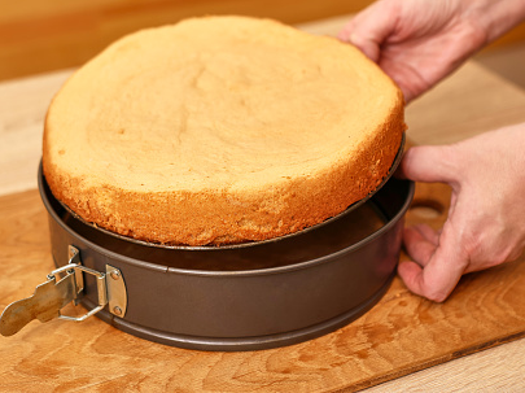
Before I go further, how long is the baked sponge cake @ column 219, row 132 in mm?

249

Compute the norm of the vector from the metal latch @ column 65, row 295 to the baked sponge cake @ column 219, row 132. [mm]

152

Quick question, how long is the metal latch @ column 65, row 295 in mm?

85

